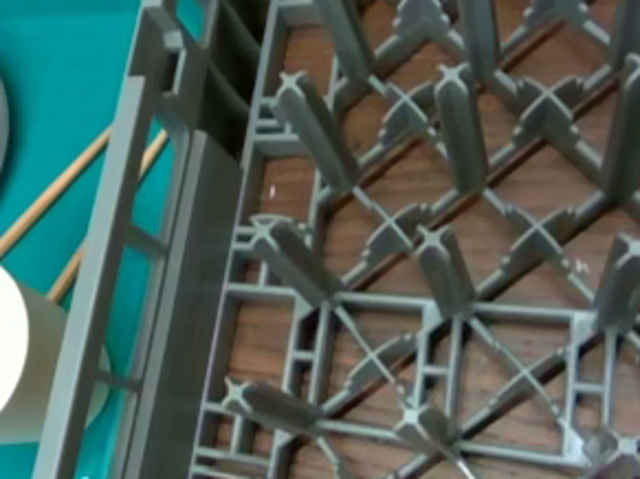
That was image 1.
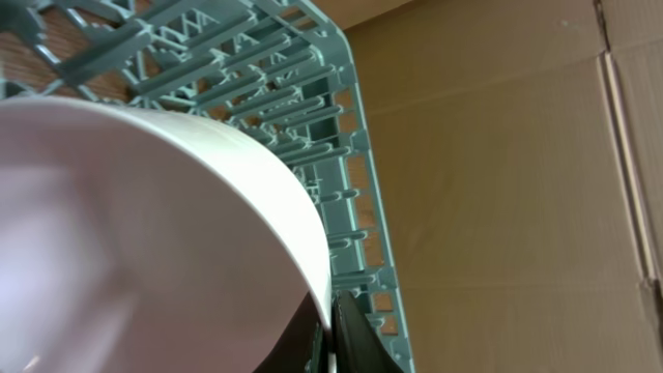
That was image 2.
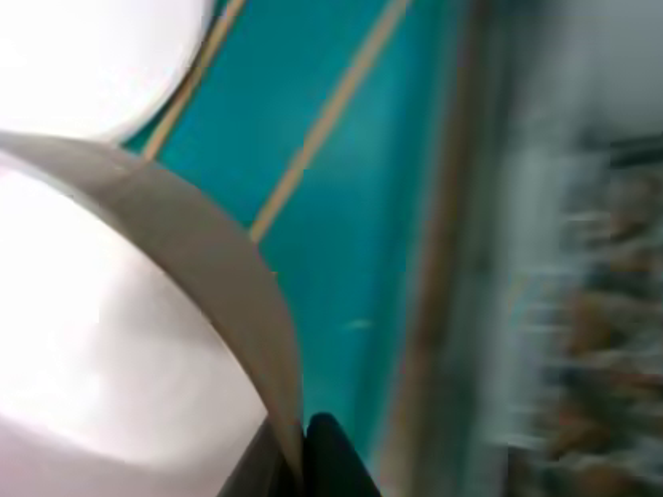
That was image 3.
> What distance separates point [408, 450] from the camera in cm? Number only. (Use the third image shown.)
28.0
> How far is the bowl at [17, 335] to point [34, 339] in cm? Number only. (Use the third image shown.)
0.5
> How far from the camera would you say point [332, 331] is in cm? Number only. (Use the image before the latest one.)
7.7
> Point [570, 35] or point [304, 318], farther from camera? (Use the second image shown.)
point [570, 35]
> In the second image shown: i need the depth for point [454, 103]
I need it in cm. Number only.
63.7
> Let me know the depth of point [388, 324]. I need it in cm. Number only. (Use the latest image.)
27.4
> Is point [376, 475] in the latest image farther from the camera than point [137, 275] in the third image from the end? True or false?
False.
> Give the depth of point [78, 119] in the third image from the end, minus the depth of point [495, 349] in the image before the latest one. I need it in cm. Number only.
-21.2
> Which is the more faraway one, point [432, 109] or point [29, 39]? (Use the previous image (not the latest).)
point [432, 109]
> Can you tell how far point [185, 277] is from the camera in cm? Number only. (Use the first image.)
27.6
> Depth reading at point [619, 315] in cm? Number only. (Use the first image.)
24.7
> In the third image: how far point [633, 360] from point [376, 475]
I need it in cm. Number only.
14.4
